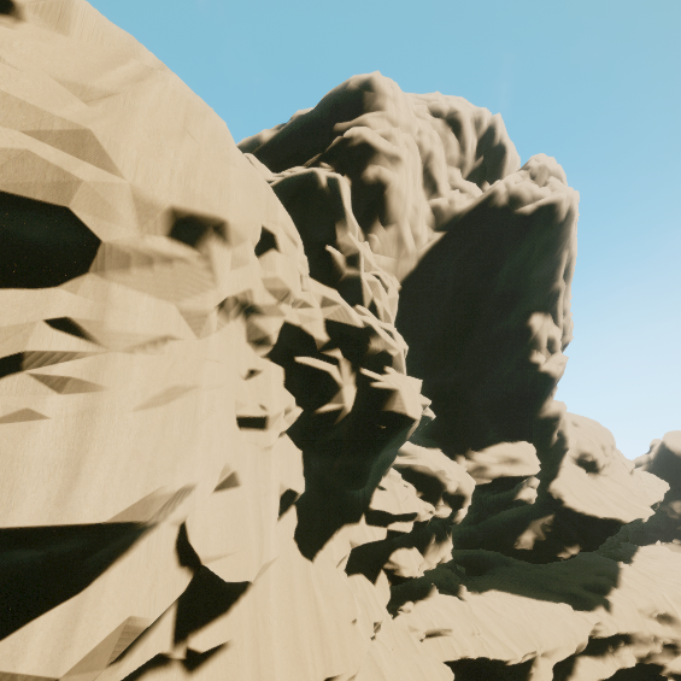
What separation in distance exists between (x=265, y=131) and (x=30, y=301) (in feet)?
81.5

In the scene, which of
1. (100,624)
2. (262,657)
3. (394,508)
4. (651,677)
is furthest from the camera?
(651,677)

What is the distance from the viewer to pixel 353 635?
10.4m

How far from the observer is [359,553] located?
646 inches

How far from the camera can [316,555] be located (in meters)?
12.2

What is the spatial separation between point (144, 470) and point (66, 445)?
0.99 meters

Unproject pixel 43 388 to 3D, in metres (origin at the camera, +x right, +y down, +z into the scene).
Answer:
(-3.67, 0.60, 4.85)

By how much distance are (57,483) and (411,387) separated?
10818 millimetres

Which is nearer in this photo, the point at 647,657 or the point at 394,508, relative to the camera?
the point at 394,508

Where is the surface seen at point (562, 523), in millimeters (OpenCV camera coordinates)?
(17849, 14718, 30083)

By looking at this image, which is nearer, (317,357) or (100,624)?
(100,624)

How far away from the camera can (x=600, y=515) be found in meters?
29.0

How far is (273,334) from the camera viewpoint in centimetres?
1161

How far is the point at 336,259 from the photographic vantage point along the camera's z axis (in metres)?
15.6

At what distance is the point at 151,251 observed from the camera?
6157 millimetres

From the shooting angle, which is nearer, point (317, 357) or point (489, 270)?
point (317, 357)

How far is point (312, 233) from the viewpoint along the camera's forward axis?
1528cm

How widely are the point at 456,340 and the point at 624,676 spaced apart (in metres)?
25.9

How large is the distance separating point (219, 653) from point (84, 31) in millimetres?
11674

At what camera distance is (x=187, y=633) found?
6515 mm

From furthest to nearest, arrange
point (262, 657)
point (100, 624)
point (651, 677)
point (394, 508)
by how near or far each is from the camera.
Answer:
point (651, 677), point (394, 508), point (262, 657), point (100, 624)

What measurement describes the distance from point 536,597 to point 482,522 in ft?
19.9

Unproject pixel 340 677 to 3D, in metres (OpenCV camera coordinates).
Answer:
(0.02, 8.22, 9.12)
